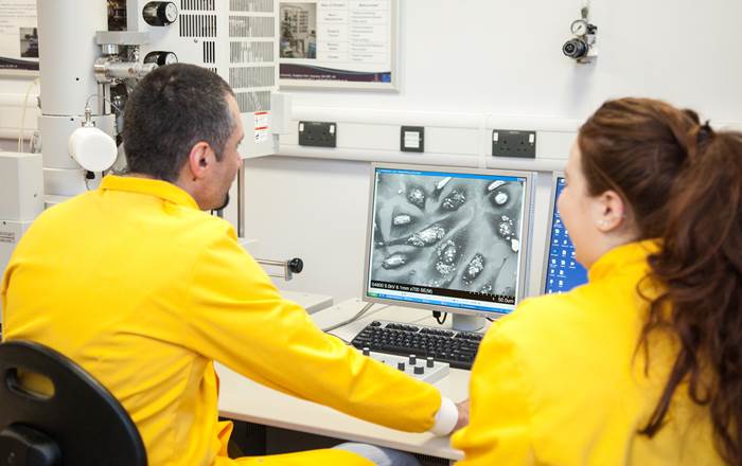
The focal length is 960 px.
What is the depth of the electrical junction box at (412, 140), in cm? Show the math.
Endpoints: (412, 126), (412, 152)
Real size ~ 8.6 cm
Size in the image = 152 - 126 = 26 px
Depth = focal length * real size / size in the image = 960 * 8.6 / 26 = 317.5 cm
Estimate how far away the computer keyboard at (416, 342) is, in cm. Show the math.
Endpoints: (358, 332), (477, 352)
Real size ~ 27.8 cm
Size in the image = sqrt((477 - 358)**2 + (352 - 332)**2) = 121 px
Depth = focal length * real size / size in the image = 960 * 27.8 / 121 = 220.6 cm
